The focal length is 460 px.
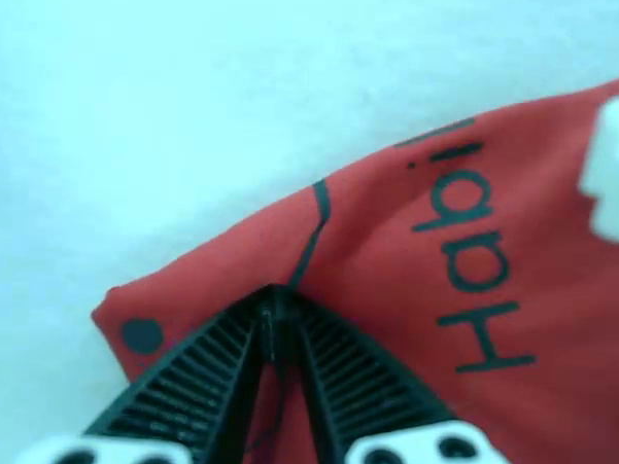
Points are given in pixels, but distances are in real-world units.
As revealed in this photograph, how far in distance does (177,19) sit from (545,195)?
9.9cm

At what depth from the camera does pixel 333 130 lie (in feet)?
0.380

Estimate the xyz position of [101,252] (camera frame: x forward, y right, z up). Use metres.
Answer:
(0.123, -0.055, -0.005)

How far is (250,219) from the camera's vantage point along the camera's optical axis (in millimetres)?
120

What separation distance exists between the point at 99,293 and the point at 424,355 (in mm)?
89

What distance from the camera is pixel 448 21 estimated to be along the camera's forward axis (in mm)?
109

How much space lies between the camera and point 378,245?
0.118 metres

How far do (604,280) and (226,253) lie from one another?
9.6 centimetres

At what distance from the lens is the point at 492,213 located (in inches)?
4.55

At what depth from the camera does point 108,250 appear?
4.86 inches

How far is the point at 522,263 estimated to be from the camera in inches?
4.65

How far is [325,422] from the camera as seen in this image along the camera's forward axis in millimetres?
84

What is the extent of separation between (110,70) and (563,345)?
134mm

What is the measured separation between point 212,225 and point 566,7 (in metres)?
0.099

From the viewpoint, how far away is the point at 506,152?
11.4 cm

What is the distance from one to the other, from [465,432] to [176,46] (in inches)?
4.11

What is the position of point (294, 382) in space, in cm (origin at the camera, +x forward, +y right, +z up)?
(12.3, -0.4, -4.0)

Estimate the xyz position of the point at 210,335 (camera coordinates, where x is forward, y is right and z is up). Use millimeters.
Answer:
(105, -22, -24)
